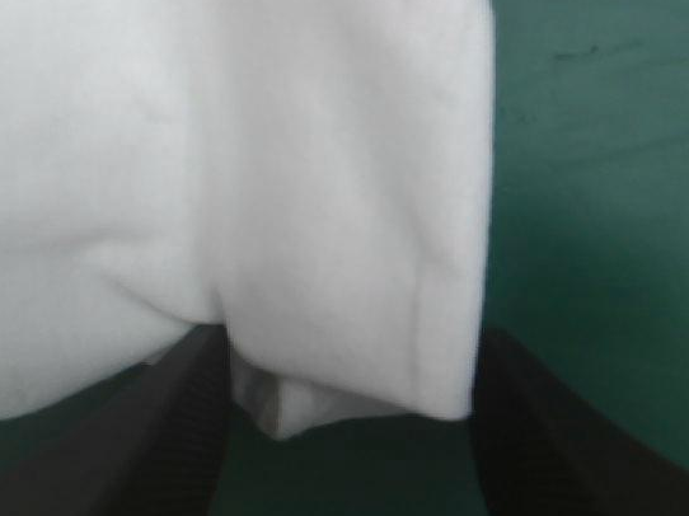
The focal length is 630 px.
Query: L/R offset to the cloth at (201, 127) from the tips? [centimetres]
Result: left: 2.6
Query: In the eye-in-hand camera, how far vertically is the cloth from the gripper's approach line? [centimetres]
Result: up: 4.7
